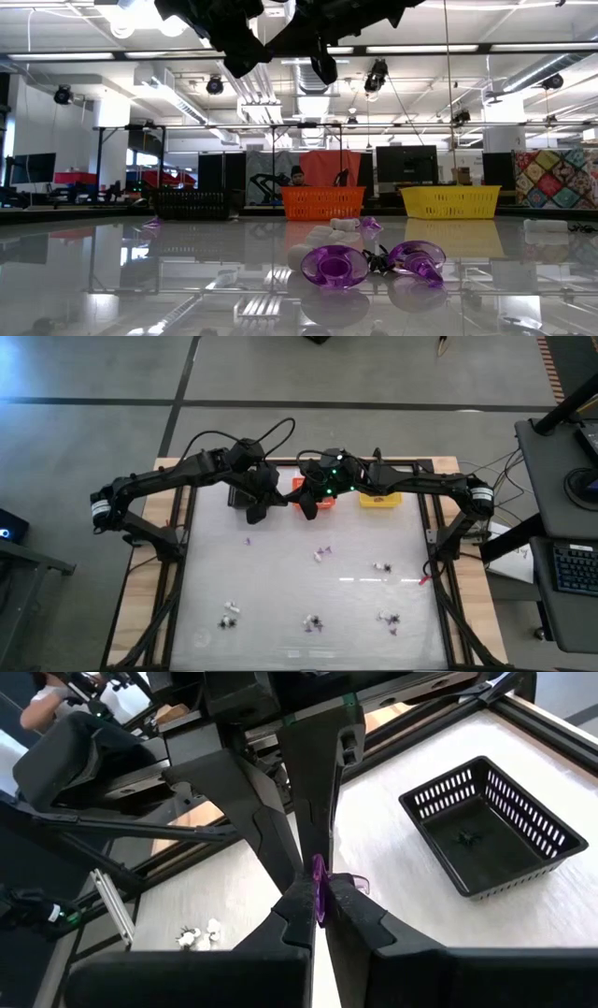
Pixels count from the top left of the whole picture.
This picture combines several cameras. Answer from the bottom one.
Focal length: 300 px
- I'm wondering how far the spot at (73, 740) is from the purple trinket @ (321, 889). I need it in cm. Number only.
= 10.4
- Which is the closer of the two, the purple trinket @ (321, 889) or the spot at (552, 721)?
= purple trinket @ (321, 889)
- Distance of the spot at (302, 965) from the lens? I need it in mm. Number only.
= 35
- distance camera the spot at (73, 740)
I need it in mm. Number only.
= 111
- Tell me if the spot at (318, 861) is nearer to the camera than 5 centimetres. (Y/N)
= N
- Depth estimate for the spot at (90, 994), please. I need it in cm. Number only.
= 3.5
